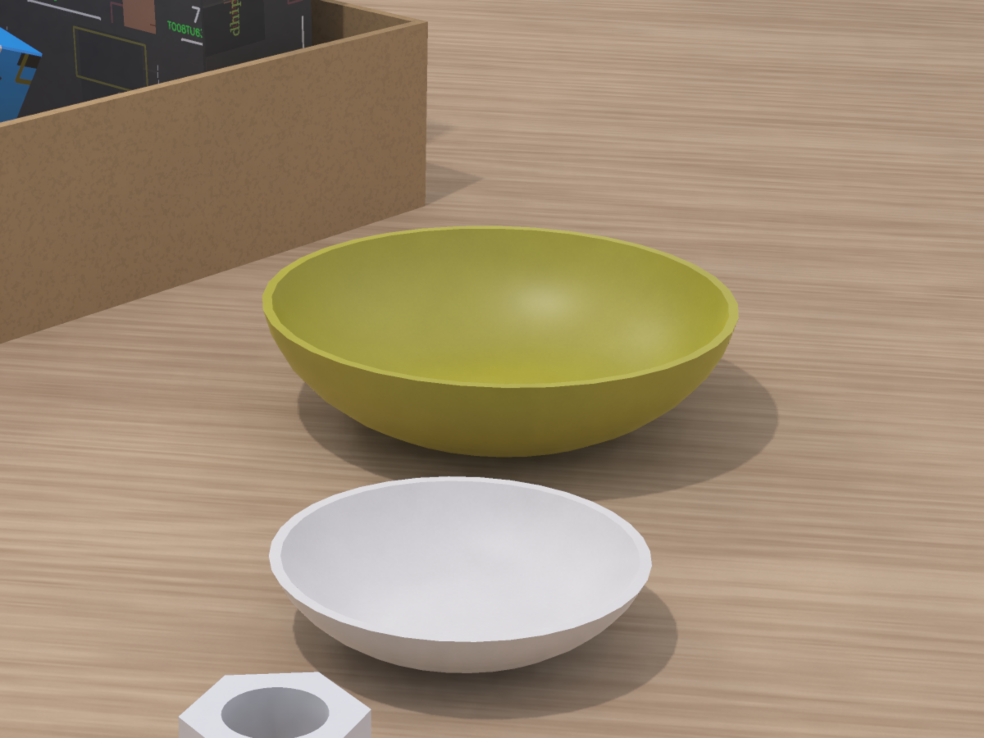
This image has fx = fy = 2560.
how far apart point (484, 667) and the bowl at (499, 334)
23.9 centimetres.
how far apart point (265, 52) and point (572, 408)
29.2 centimetres.
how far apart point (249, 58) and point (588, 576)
35.4 centimetres.
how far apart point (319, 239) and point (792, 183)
21.0 centimetres.
